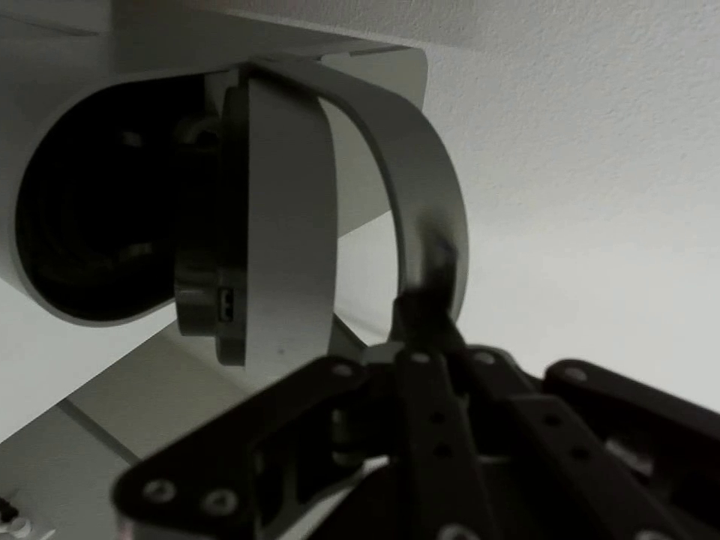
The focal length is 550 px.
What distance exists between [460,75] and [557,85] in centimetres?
9.3

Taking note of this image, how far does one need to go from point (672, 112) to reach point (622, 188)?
0.255 feet

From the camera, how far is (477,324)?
69.6 centimetres

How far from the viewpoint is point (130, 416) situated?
1.025m

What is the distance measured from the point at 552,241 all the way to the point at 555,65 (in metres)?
0.177

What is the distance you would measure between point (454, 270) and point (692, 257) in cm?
45.7

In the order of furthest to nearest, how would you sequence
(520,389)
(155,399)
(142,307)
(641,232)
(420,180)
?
(155,399)
(641,232)
(142,307)
(420,180)
(520,389)

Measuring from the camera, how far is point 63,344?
55.7 cm

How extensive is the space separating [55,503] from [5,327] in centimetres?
53.9

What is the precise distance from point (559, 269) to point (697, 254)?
0.409 ft

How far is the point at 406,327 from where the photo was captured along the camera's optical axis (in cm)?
15.1

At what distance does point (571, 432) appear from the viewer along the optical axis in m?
0.096

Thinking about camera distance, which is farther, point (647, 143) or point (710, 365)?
point (710, 365)

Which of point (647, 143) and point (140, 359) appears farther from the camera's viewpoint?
point (140, 359)

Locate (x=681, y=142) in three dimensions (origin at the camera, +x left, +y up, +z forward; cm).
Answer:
(-27.4, 11.0, 49.1)

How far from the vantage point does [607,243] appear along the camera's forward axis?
1.851ft

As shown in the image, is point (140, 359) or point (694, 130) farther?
point (140, 359)

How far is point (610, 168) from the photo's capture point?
0.529 metres

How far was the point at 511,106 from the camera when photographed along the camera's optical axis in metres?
0.548

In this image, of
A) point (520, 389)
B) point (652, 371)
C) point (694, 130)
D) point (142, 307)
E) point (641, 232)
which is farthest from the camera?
point (652, 371)

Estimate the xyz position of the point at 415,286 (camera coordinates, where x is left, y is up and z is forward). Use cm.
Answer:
(-1.6, -0.5, 16.5)

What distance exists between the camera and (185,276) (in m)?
0.201

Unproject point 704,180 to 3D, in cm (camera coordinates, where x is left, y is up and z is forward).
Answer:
(-29.7, 7.8, 49.6)
